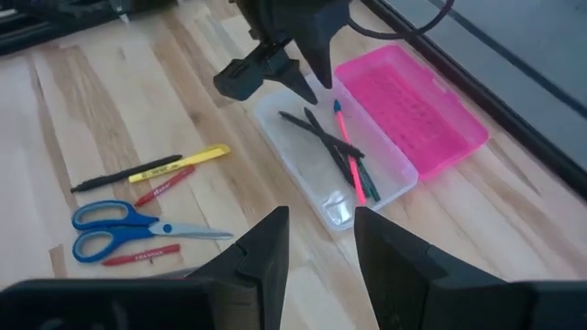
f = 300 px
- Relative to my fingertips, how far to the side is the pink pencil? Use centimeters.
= right by 5.4
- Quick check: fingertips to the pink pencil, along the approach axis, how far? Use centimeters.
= 35.9
